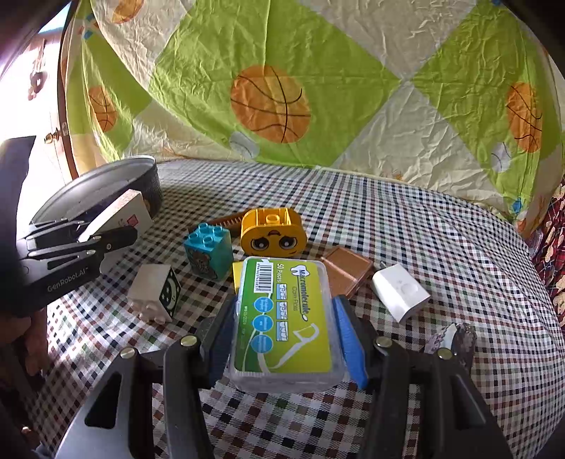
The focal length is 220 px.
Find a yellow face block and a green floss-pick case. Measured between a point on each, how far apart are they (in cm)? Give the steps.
Yellow face block: pixel (272, 237), depth ≈ 19.8 cm
Green floss-pick case: pixel (284, 318), depth ≈ 10.1 cm
Difference across the image ≈ 4.3 cm
Depth difference = 19.8 − 10.1 = 9.7 cm
Total distance = √(difference across the image² + depth difference²) = √(4.3² + 9.7²) = 10.6 cm
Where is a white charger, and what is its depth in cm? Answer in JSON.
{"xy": [401, 291], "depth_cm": 15.9}
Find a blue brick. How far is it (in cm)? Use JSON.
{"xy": [208, 252], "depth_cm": 16.9}
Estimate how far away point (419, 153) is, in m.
0.326
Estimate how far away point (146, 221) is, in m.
0.182
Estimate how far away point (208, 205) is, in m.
0.299
